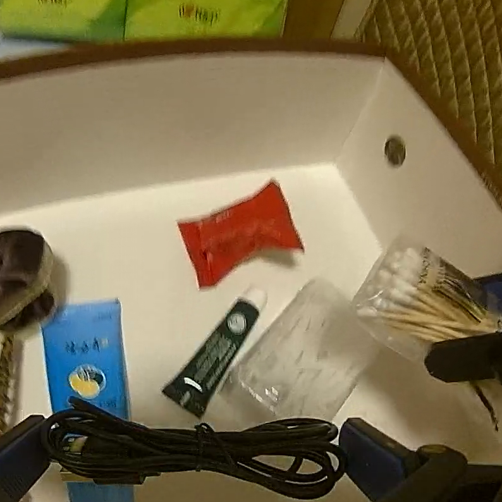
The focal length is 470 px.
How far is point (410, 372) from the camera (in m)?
0.267
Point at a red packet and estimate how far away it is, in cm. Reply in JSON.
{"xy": [255, 224], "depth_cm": 26.1}
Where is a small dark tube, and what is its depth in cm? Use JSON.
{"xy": [196, 384], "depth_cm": 24.1}
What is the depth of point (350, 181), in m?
0.326
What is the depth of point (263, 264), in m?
0.289
